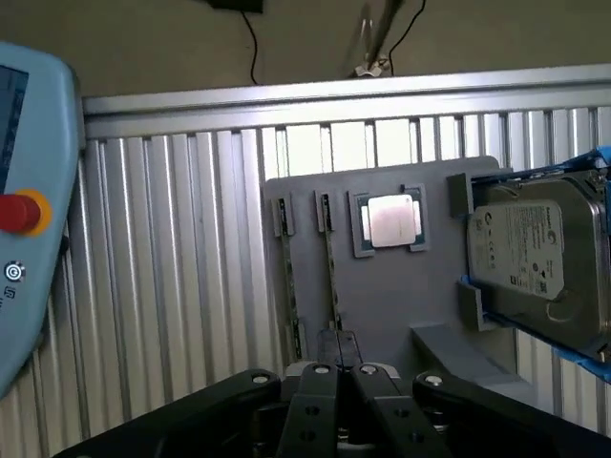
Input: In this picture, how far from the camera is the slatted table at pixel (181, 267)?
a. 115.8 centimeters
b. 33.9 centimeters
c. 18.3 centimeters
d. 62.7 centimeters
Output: b. 33.9 centimeters
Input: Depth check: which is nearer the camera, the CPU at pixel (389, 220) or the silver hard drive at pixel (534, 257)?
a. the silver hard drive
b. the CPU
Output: a. the silver hard drive
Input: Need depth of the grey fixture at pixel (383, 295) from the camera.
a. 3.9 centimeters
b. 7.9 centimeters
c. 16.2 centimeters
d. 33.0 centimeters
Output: d. 33.0 centimeters
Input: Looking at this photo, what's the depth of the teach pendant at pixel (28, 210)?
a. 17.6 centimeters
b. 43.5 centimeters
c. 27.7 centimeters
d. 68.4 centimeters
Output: c. 27.7 centimeters
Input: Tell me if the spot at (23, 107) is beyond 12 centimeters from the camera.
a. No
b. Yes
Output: b. Yes
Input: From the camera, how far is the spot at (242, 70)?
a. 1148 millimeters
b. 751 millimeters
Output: a. 1148 millimeters
